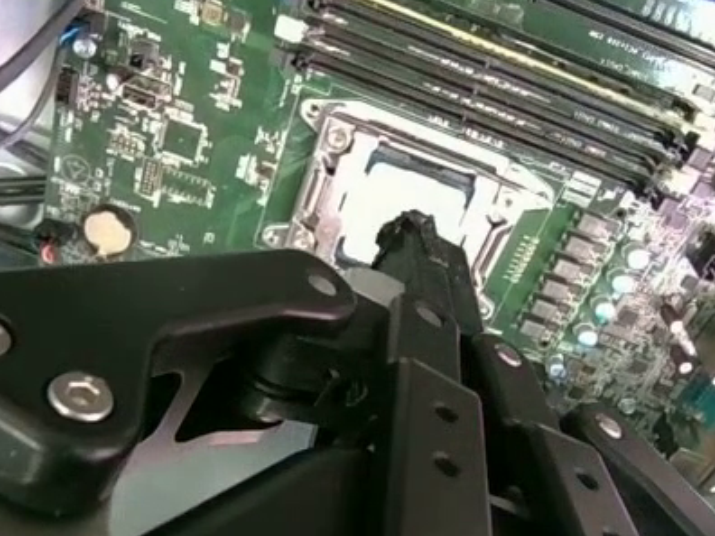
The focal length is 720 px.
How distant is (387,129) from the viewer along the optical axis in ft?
0.901

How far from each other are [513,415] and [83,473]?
0.210ft

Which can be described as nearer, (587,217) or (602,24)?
(602,24)

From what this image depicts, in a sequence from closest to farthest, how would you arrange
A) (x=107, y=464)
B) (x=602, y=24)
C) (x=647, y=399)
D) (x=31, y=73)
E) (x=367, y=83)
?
(x=107, y=464), (x=602, y=24), (x=367, y=83), (x=31, y=73), (x=647, y=399)

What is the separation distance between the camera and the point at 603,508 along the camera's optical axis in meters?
0.089

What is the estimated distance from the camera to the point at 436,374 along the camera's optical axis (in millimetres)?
103

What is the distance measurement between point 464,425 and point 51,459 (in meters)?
0.050

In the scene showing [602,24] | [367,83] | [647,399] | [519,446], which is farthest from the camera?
[647,399]

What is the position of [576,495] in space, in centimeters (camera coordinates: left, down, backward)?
(-2.8, 2.9, -8.9)

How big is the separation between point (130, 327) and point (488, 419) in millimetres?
56

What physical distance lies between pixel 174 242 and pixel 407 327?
8.32 inches

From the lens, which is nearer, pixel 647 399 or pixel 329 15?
pixel 329 15

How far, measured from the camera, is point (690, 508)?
0.348 feet

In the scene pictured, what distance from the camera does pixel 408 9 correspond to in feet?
0.828

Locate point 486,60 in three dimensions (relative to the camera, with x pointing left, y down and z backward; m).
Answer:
(-0.046, -0.074, -0.259)

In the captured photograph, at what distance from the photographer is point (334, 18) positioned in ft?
0.847

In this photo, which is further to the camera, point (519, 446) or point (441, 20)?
point (441, 20)

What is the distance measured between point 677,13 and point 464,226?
0.105 m

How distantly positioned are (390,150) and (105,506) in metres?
0.215

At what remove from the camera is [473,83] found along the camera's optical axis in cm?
26.3

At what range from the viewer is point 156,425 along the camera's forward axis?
96mm

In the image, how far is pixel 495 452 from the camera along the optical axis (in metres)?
0.106

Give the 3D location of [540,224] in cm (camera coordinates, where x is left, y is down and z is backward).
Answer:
(-7.4, -1.7, -28.8)
